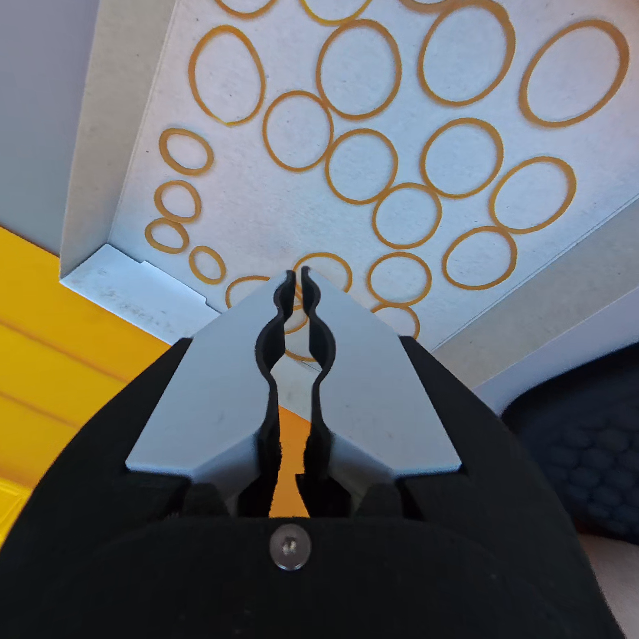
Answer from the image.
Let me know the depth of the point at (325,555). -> about 5.1 cm
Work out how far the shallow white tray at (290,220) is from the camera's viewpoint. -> about 15.0 cm
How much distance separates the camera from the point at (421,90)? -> about 11.6 cm
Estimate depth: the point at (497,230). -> about 14.1 cm
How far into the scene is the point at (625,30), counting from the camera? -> about 10.1 cm
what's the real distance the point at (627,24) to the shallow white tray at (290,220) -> about 11.9 cm
